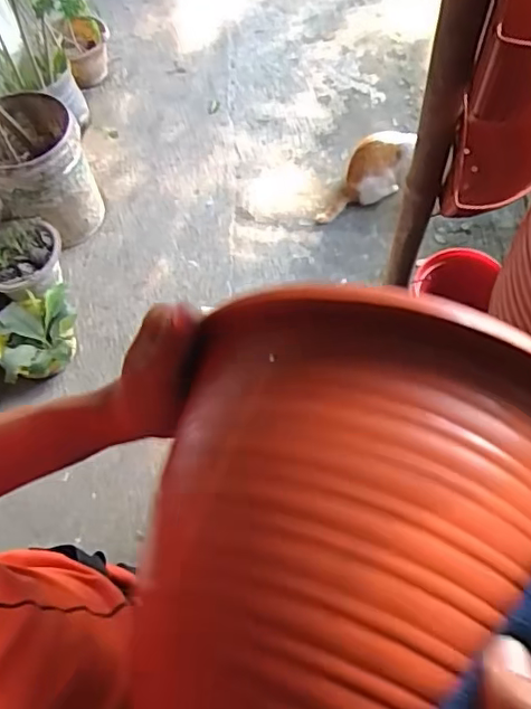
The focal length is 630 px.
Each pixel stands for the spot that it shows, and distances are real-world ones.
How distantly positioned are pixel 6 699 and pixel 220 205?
174.5cm

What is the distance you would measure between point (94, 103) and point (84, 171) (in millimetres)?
577

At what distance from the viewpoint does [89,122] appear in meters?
2.08

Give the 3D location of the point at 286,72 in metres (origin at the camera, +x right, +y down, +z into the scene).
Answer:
(0.076, -1.009, 2.246)

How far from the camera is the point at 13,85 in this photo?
1.93 m

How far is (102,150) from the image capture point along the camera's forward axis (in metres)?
2.08

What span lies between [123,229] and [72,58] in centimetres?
64.7

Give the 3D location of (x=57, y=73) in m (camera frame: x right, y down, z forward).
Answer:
(-0.628, -0.850, 1.912)

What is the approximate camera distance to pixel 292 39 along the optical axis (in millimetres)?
2316

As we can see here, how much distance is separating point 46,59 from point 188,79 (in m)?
0.49

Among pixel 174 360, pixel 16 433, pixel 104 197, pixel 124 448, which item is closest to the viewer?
pixel 174 360

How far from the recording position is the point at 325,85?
221.9 centimetres

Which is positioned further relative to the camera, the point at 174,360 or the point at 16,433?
the point at 16,433

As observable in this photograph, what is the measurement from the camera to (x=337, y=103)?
2.19 meters

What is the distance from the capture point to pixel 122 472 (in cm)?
161.6

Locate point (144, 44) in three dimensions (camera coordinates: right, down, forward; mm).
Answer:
(-440, -1133, 2303)

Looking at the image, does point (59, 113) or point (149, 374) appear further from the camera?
point (59, 113)

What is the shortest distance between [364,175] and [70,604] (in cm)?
165.4

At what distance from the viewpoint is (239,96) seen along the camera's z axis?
218.5 centimetres

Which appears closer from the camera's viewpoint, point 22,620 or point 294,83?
point 22,620

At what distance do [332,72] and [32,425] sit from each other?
6.873 ft

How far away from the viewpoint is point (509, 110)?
622 millimetres

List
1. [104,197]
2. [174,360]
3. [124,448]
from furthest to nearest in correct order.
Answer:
[104,197]
[124,448]
[174,360]
